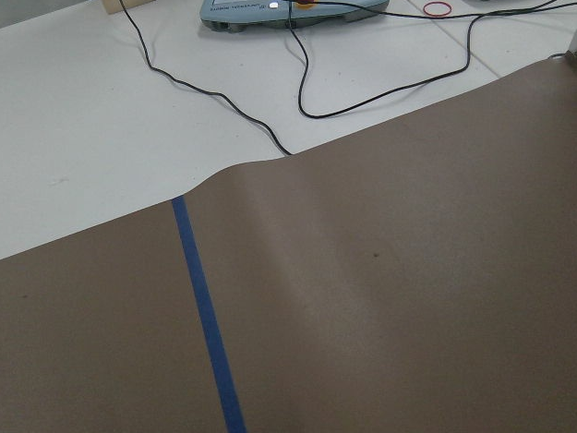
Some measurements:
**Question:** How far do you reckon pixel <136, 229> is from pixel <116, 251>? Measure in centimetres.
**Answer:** 2.2 cm

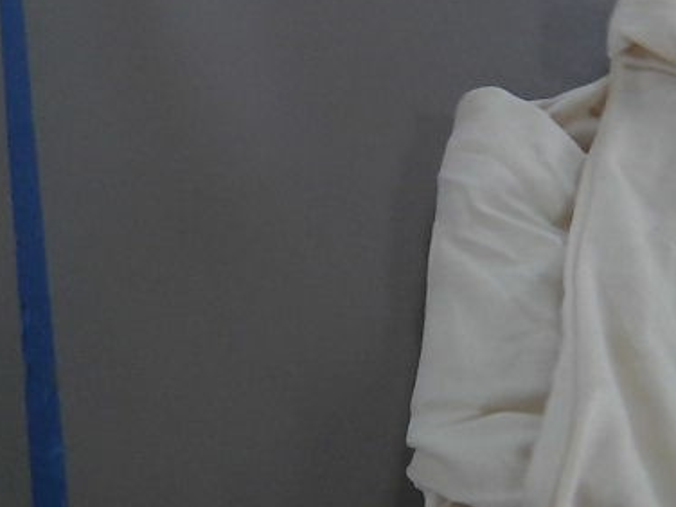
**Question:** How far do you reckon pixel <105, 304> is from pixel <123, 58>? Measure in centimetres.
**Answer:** 10.0 cm

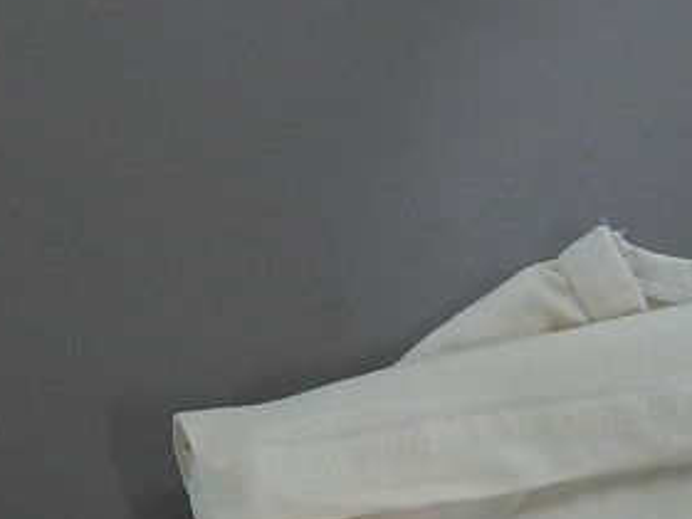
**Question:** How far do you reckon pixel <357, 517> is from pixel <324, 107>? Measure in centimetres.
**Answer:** 13.3 cm

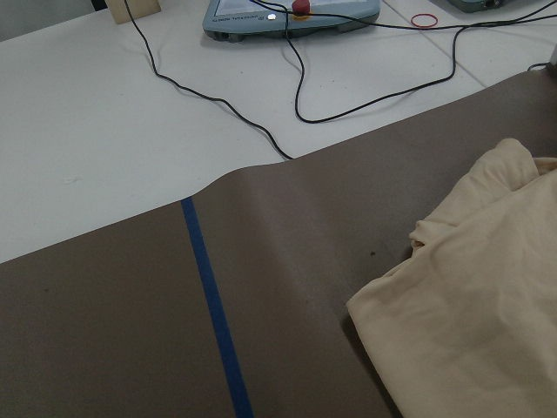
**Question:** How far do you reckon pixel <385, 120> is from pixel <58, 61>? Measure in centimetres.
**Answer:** 60.5 cm

